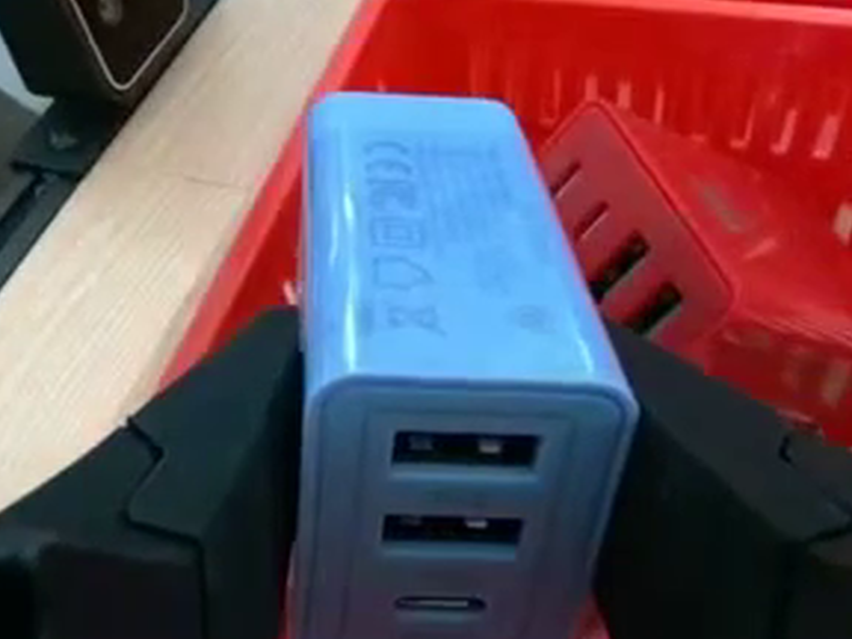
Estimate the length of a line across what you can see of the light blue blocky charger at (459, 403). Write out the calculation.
Physical span ≈ 2.7 cm
Endpoints: (304, 398), (638, 410)
Span in pixels = √((638 - 304)² + (410 - 398)²) = 334 px
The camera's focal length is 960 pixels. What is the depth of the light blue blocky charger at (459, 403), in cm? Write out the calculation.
Distance from the camera = focal length · physical span / span in pixels = 960 · 2.7 / 334 = 7.8 cm
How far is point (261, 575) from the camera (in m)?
0.078
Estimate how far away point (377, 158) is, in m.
0.105
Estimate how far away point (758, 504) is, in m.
0.062
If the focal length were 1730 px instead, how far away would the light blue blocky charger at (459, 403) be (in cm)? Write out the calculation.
Distance from the camera = focal length · physical span / span in pixels = 1730 · 2.7 / 334 = 14.0 cm
